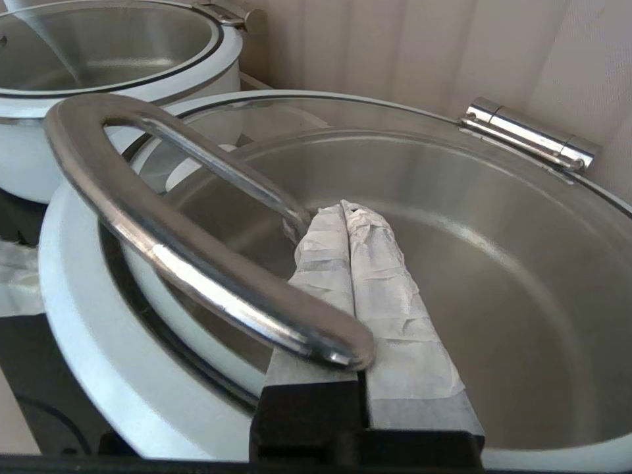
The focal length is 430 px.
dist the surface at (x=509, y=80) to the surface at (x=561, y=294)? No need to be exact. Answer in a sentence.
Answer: The surface at (x=509, y=80) and the surface at (x=561, y=294) are 20 cm apart.
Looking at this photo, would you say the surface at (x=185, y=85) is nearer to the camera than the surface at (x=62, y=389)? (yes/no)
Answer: No.
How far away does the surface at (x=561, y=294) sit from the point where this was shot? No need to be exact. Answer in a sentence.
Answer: The distance between the lens and the surface at (x=561, y=294) is 28 cm.
